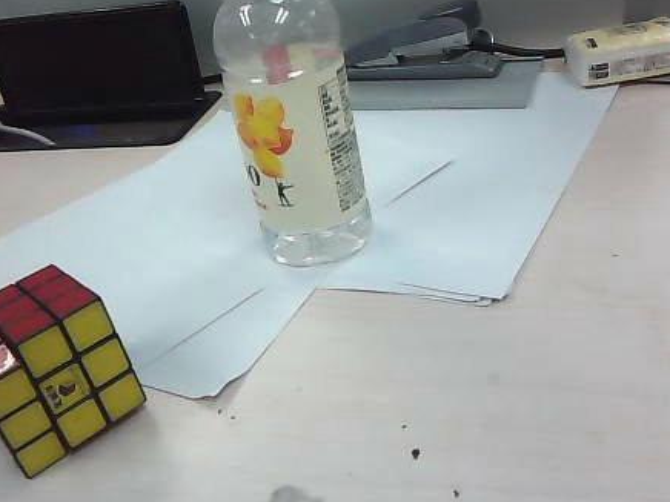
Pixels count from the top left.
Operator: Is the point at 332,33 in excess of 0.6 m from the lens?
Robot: no
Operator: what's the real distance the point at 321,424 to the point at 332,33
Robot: around 0.185 m
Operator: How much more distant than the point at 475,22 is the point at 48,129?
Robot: around 0.091 m
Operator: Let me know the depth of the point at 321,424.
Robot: around 0.294 m
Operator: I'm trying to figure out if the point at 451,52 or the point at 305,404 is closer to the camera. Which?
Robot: the point at 305,404
